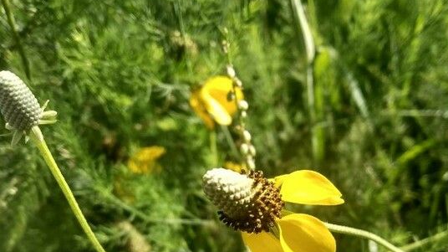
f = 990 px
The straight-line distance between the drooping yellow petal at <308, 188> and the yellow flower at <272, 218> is 1.3 centimetres.
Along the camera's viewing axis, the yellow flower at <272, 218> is 23.7 centimetres out.
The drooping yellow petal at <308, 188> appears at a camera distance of 23.0 centimetres.
